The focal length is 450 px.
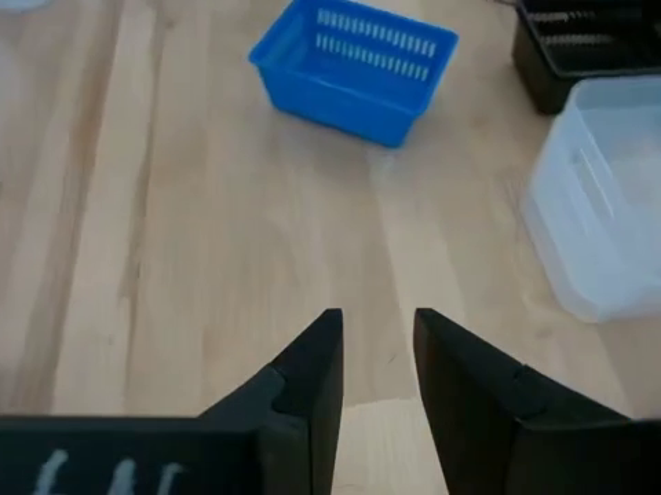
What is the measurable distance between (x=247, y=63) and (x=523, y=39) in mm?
264

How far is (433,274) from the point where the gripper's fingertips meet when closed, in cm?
23.2

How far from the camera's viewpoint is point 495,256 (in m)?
0.341

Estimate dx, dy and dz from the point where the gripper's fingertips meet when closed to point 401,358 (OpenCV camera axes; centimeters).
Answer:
(3.6, 5.5, 19.0)

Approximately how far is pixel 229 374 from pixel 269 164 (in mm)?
177

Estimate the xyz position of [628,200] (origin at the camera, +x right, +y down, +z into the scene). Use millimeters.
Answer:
(251, -40, 370)

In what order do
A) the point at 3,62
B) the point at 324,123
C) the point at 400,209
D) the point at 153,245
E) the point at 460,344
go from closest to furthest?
the point at 460,344
the point at 153,245
the point at 400,209
the point at 324,123
the point at 3,62

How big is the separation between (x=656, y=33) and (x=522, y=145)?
0.193 metres

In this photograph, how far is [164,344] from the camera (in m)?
0.298

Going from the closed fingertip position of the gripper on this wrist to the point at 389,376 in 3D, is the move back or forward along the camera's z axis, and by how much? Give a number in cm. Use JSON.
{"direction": "forward", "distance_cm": 18.4}

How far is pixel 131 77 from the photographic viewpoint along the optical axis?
0.425 m

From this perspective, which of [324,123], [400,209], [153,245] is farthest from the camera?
[324,123]

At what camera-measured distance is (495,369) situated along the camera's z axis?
0.071 metres

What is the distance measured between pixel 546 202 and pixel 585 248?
0.055 metres

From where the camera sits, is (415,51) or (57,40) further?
(57,40)

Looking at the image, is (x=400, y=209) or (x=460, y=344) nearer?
(x=460, y=344)

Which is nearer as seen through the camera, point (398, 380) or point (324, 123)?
point (398, 380)

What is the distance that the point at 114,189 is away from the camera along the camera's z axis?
14.15 inches

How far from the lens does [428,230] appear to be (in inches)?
13.82

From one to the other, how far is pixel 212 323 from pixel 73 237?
0.431 ft

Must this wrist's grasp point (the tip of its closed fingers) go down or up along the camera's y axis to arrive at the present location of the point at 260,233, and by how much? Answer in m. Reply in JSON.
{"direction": "up", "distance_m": 0.030}

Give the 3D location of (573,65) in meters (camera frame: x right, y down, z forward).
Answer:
(0.250, -0.188, 0.454)

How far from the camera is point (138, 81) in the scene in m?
0.423

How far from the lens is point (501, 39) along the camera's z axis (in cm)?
47.7

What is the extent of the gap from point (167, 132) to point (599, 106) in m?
0.339

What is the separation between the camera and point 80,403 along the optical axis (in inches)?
10.89

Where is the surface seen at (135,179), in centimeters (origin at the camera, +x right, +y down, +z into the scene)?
(-15.9, -5.6, 36.5)
